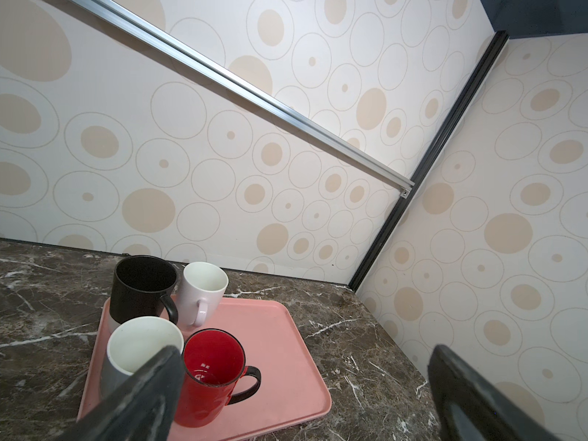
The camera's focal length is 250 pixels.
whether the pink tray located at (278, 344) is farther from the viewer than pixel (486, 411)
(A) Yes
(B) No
(A)
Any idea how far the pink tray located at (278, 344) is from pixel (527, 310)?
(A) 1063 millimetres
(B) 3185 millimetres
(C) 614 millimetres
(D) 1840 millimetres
(C)
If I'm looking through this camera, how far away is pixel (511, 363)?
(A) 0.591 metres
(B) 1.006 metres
(A)
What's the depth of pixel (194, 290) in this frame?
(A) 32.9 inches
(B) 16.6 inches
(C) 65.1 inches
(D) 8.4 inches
(B)
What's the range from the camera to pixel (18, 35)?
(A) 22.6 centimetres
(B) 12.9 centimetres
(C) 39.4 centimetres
(C)
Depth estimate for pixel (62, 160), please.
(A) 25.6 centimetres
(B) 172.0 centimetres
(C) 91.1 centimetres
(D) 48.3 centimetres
(D)
